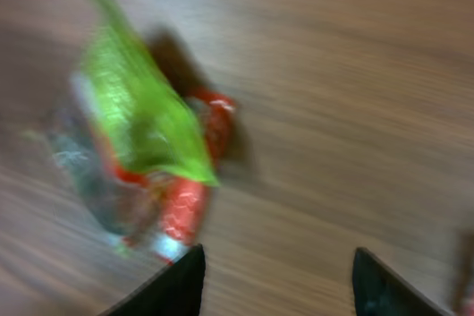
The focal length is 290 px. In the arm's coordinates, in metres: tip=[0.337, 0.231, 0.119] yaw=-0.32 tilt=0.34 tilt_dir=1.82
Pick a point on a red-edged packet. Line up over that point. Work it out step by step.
Red-edged packet: pixel (188, 192)
Where the gripper would land: (311, 176)
Offset right in the picture: about -0.099 m
Offset up in the picture: about -0.016 m
Picture right, in the arm's axes = (cos(yaw), sin(yaw)) = (cos(-0.32), sin(-0.32)) = (0.949, -0.315)
Picture up, in the arm's axes = (-sin(yaw), cos(yaw)) = (0.315, 0.949)
Move = offset right * picture right + offset up * picture up = -0.099 * (0.949, -0.315) + (-0.016) * (0.315, 0.949) = (-0.099, 0.016) m
Target = tip + move = (0.337, 0.231) + (-0.099, 0.016) = (0.238, 0.247) m
Distance to move = sqrt((-0.099)^2 + 0.016^2) = 0.100 m
Lined up before moving (within 0.02 m)? 0.100 >= 0.02, so no
